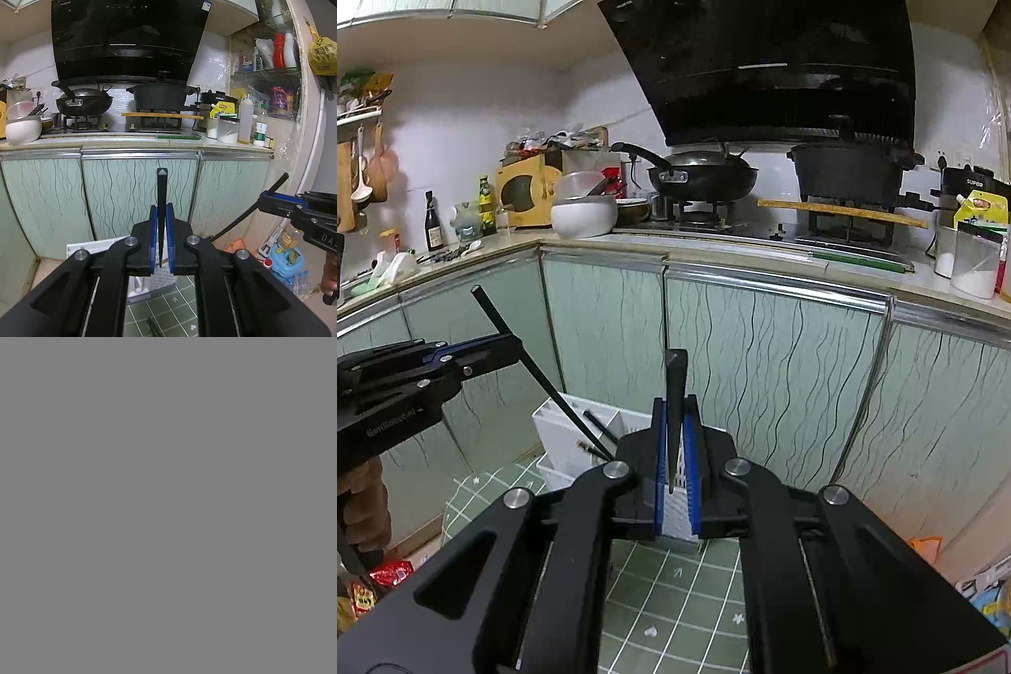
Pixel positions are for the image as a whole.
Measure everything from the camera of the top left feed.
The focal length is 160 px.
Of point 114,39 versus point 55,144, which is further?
point 114,39

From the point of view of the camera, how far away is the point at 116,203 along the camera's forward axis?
61.4 centimetres

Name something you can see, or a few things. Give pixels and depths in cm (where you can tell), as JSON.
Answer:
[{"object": "white utensil holder", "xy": [98, 246], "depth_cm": 27.1}, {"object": "black chopstick", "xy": [161, 187]}]

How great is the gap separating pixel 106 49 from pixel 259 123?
3.106ft

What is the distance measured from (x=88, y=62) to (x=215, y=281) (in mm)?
1112

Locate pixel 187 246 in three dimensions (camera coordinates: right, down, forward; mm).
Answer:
(10, 40, 75)

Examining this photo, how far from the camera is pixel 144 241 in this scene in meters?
0.082

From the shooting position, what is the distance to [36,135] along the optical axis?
491mm

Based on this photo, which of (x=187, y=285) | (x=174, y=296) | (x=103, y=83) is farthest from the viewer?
(x=103, y=83)

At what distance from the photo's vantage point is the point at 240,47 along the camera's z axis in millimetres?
864

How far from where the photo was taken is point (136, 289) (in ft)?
0.938

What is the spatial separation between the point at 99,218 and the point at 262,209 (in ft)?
2.106

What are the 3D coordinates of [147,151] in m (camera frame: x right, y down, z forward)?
(-0.076, -0.060, 0.568)

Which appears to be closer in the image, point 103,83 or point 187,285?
point 187,285

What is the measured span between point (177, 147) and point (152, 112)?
300mm

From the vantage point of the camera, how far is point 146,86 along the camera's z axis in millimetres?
707

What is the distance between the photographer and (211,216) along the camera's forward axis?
2.411 feet

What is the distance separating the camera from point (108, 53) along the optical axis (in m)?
0.721
